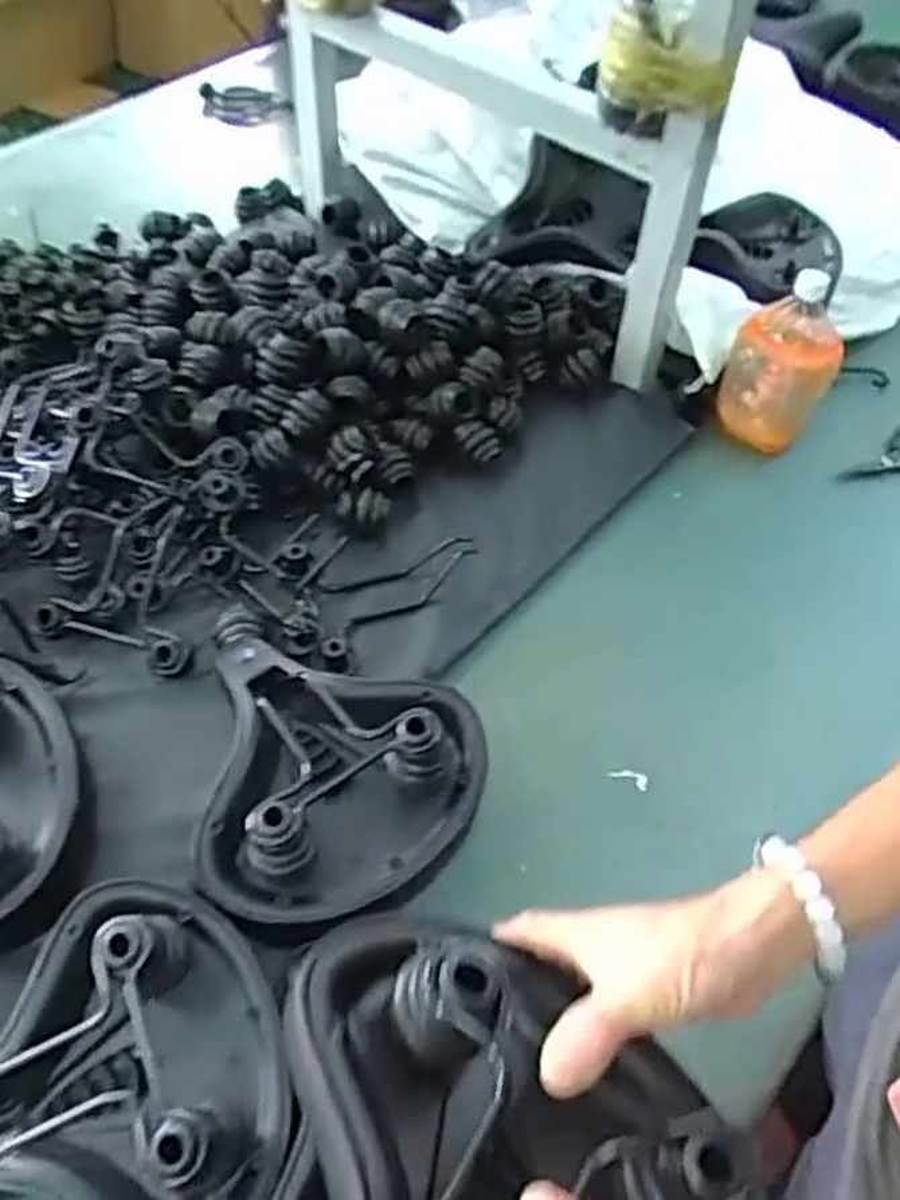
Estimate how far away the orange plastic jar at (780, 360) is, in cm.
104.2
